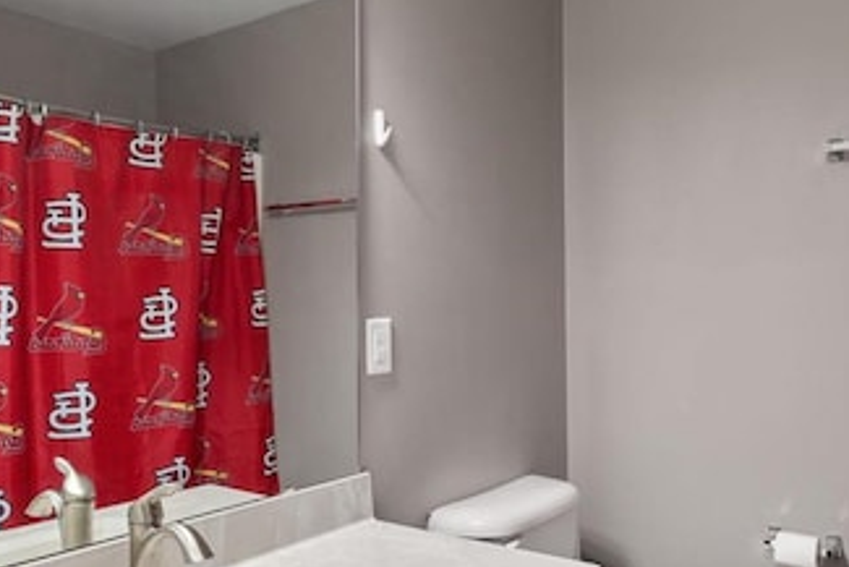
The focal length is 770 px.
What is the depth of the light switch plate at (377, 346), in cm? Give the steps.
Endpoints: (378, 316), (379, 376)
Actual span ≈ 12.9 cm
Span in the image = √((379 - 378)² + (376 - 316)²) = 60 px
Distance = focal length × actual span / span in the image = 770 × 12.9 / 60 = 165.6 cm
